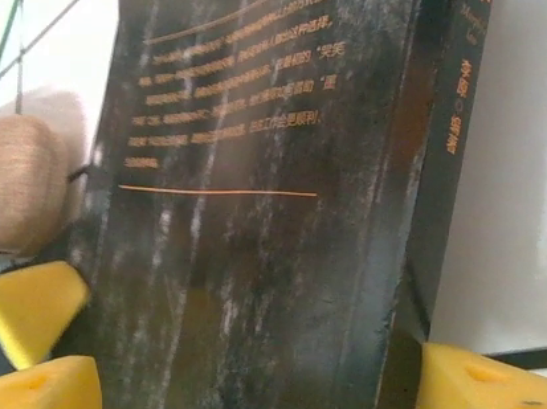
[request] what correction lines the end effector up with the book located at 261,228? horizontal and vertical
[m]
[reply] The move is 0.003 metres right and 0.009 metres up.
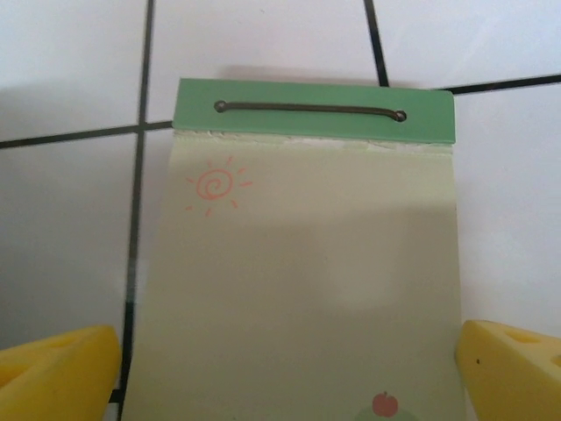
[request] what correction lines the end effector up with the notepad located at 302,293? horizontal and vertical
[m]
[reply] The move is 0.004 metres right and 0.008 metres up.
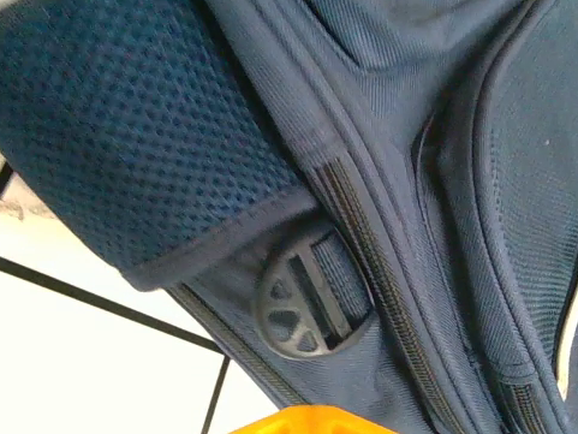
[request] what correction lines the end effector up with the bag located at 374,168? horizontal and vertical
[m]
[reply] The move is 0.014 metres right and 0.042 metres up.
